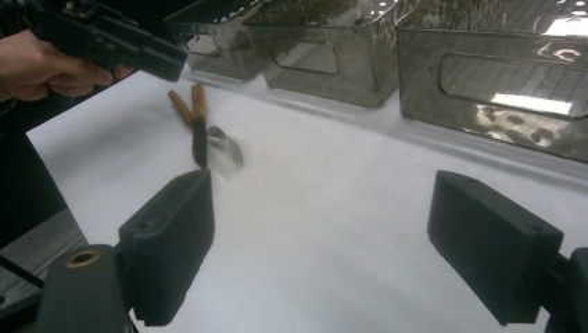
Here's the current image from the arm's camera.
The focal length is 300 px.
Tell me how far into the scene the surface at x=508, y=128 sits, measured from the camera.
19.6 cm
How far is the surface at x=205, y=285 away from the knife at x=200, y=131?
15.9 cm
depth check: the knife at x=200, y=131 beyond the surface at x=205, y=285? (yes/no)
yes
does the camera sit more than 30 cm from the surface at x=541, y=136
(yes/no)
no
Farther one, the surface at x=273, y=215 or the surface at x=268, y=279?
the surface at x=273, y=215
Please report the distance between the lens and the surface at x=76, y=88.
31.3 cm
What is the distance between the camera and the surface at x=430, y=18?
23.5 cm
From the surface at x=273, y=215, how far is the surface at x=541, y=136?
17.9 cm
